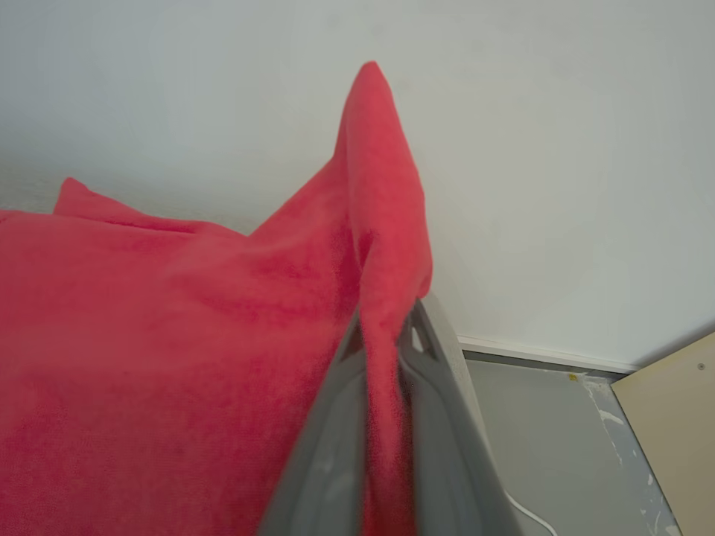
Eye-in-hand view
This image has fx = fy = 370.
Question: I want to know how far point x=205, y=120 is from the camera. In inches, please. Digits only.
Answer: 13.0

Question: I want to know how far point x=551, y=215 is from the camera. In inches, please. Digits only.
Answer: 17.1

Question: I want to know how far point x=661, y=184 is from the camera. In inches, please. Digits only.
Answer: 15.6

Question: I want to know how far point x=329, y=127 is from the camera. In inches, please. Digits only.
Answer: 13.1

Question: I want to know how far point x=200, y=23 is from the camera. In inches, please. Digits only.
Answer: 11.1

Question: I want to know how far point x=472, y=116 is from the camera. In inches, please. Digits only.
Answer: 13.4

